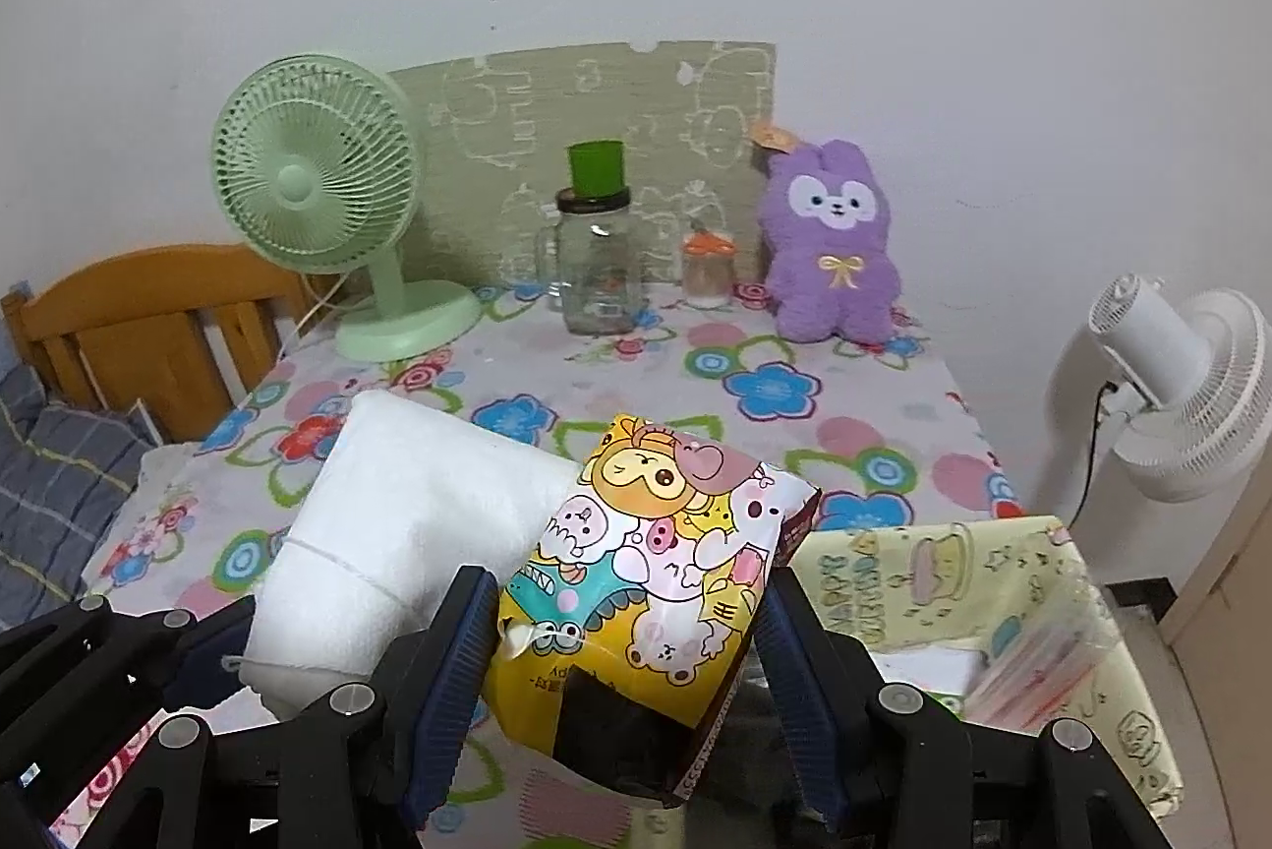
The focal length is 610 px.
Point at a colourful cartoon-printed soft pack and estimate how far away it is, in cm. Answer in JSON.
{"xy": [627, 614], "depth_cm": 11.0}
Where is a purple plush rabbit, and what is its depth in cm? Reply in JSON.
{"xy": [824, 206], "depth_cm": 53.7}
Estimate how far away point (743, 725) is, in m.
0.210
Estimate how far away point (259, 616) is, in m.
0.106
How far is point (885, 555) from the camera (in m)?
0.235
